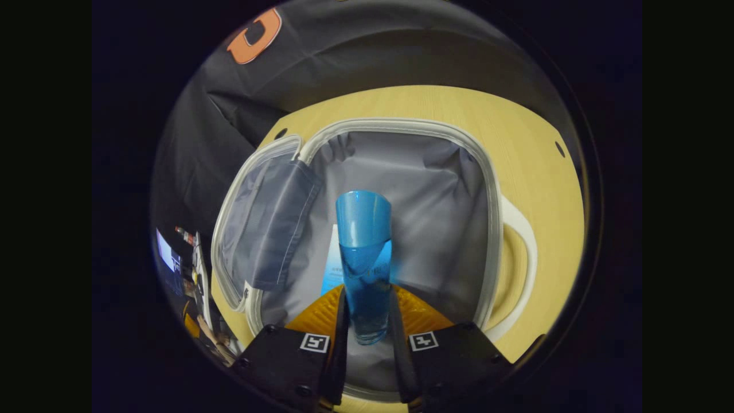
When you look at this photo, can you tell me which of the two, the point at (420, 349) or the blue bottle at (363, 252), is positioned farther away from the camera that took it?
the blue bottle at (363, 252)

Let me know the depth of the point at (432, 186).
21.1 centimetres

Depth to the point at (460, 342), please.
6.1 centimetres

Estimate the true distance between the point at (420, 349) and the blue bottle at (363, 252).
7.5 centimetres

Which is further into the scene, the point at (287, 248) or the point at (257, 342)?
the point at (287, 248)

camera to the point at (366, 312) distance pls
12.4 centimetres

